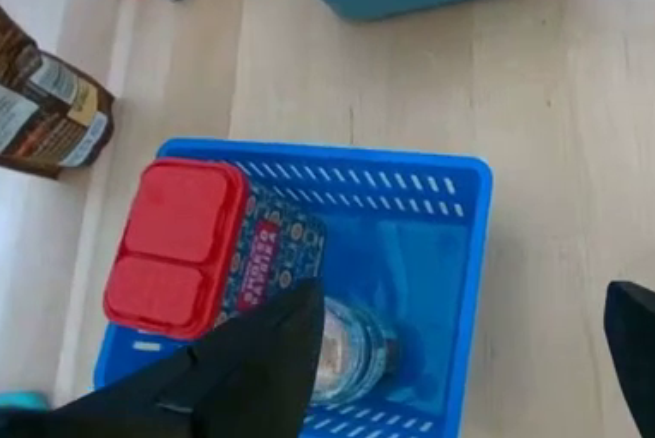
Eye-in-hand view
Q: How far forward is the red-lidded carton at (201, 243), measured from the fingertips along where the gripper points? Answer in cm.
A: 8.7cm.
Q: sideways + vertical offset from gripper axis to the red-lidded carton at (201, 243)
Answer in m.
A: 0.086m to the left / 0.025m down.
